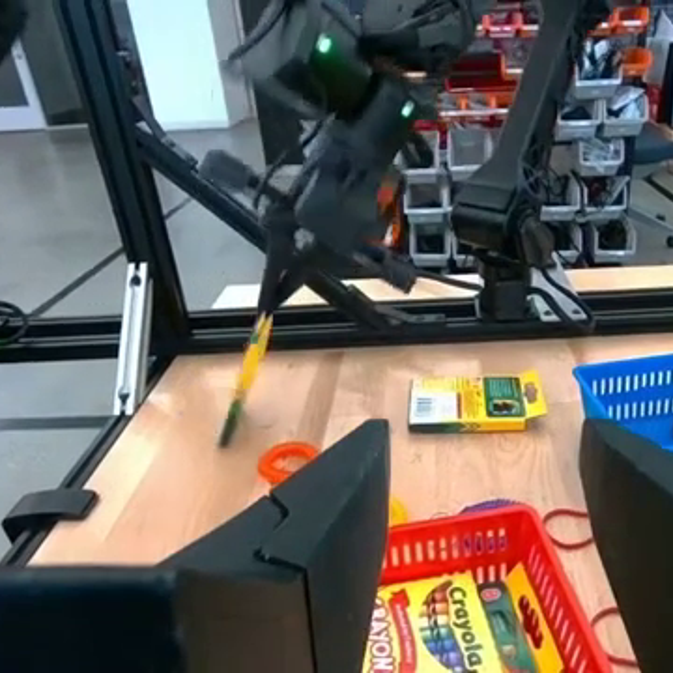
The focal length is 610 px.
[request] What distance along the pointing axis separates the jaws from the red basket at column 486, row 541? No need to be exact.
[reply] The red basket at column 486, row 541: 19 centimetres.
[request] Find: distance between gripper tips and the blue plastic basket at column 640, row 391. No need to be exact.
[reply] 42 centimetres from the fingertips.
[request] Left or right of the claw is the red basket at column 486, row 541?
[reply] It's right for the red basket at column 486, row 541.
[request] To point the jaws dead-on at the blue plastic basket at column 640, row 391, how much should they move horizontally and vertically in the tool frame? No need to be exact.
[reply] The gripper should go 17 centimetres to the right and 16 centimetres down.
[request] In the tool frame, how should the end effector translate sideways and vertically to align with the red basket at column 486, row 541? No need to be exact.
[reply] The sideways and vertical offset from the gripper's axis to the red basket at column 486, row 541 is 3 centimetres to the right and 18 centimetres down.
